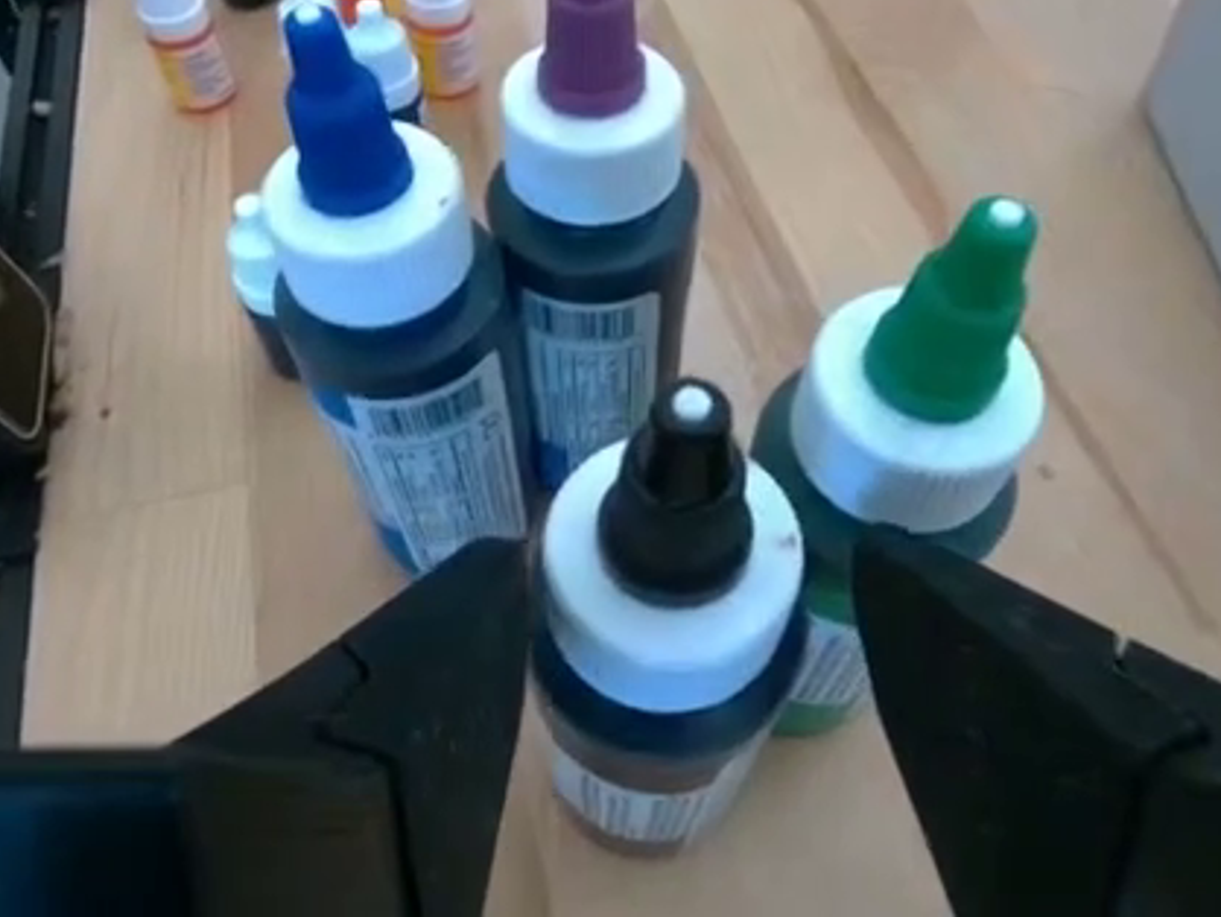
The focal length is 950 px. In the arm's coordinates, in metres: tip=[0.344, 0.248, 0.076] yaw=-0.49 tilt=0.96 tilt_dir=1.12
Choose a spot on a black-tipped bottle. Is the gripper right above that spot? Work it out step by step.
Black-tipped bottle: at (684, 641)
Going straight down, the gripper lands at: (694, 555)
Gap right in the picture ≈ -0.001 m
Gap up in the picture ≈ -0.014 m
Picture right, in the arm's axes = (cos(yaw), sin(yaw)) = (cos(-0.49), sin(-0.49)) = (0.882, -0.471)
Picture up, in the arm's axes = (-sin(yaw), cos(yaw)) = (0.471, 0.882)
Move = gap right * picture right + gap up * picture up = -0.001 * (0.882, -0.471) + (-0.014) * (0.471, 0.882) = (-0.007, -0.012) m
Target = tip + move = (0.344, 0.248) + (-0.007, -0.012) = (0.337, 0.236) m
Distance to move = sqrt((-0.007)^2 + (-0.012)^2) = 0.014 m
Lined up (within 0.02 m)? 0.014 < 0.02, so yes
